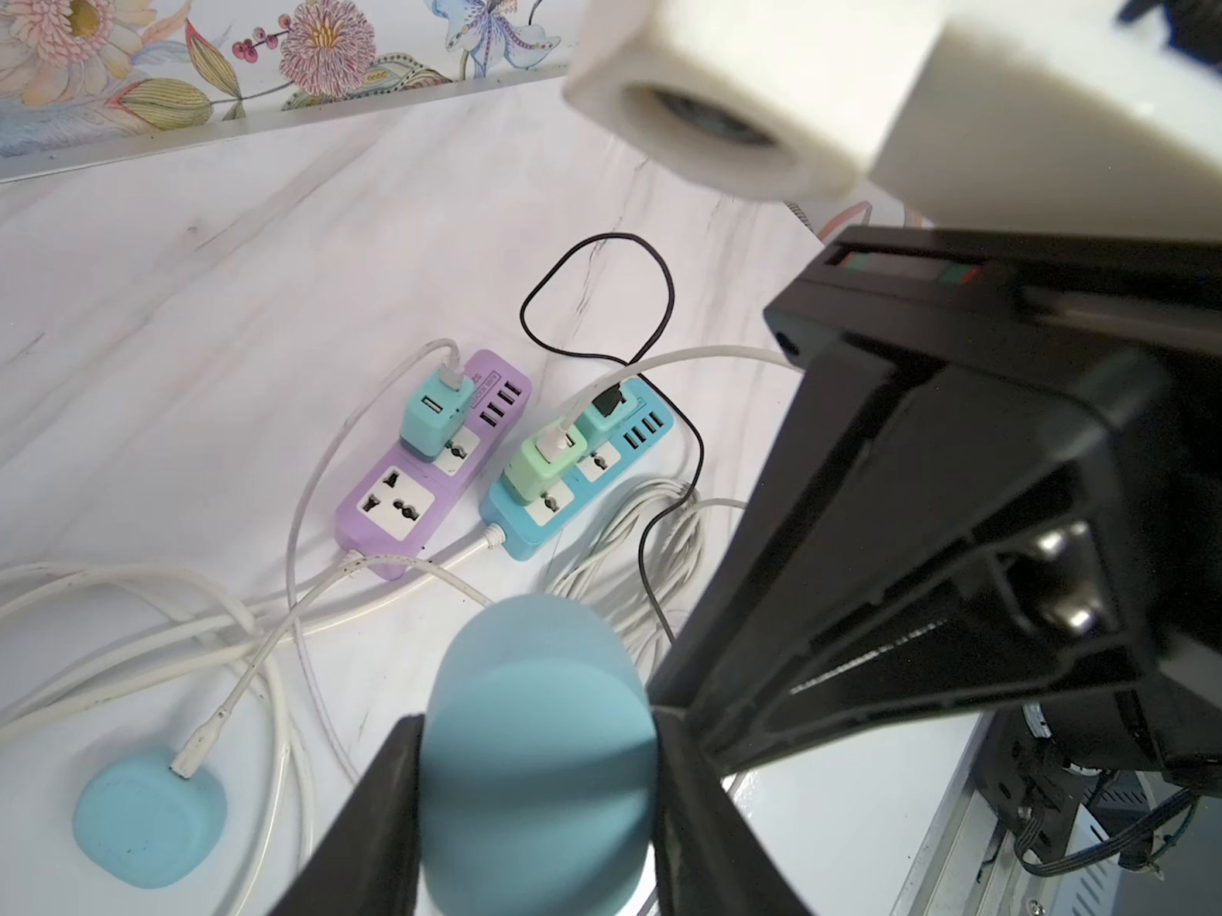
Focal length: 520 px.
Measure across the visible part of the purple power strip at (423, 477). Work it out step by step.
Real size: about 15.7 cm
Opposite edges: (360, 551), (518, 370)
Size in the image = sqrt((518 - 360)^2 + (551 - 370)^2) = 240 px
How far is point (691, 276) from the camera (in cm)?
52.6
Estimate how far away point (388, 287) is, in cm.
41.2
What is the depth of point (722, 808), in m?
0.070
